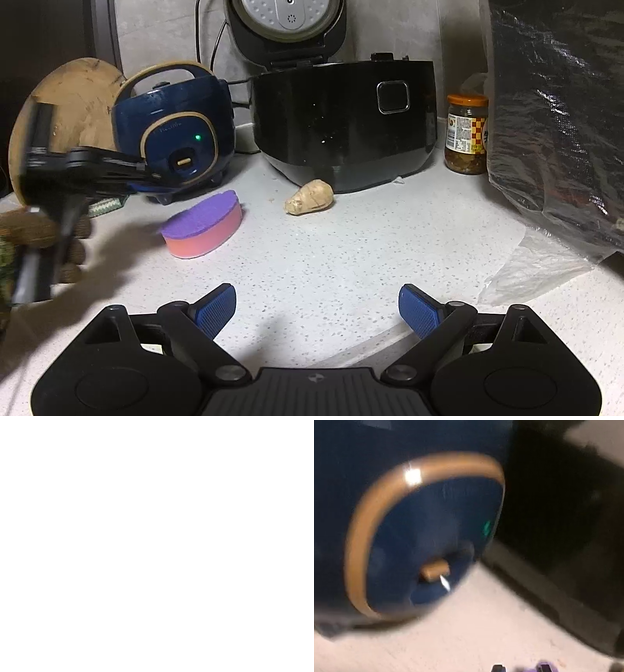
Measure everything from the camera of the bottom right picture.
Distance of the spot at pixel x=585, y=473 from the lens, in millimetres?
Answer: It's about 254 millimetres away.
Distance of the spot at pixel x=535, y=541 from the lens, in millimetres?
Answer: It's about 291 millimetres away.
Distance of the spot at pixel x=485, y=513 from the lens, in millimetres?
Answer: It's about 187 millimetres away.
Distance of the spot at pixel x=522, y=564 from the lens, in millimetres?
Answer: It's about 302 millimetres away.
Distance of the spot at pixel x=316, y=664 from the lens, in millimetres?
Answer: It's about 181 millimetres away.
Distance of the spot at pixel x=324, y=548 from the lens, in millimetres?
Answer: It's about 139 millimetres away.
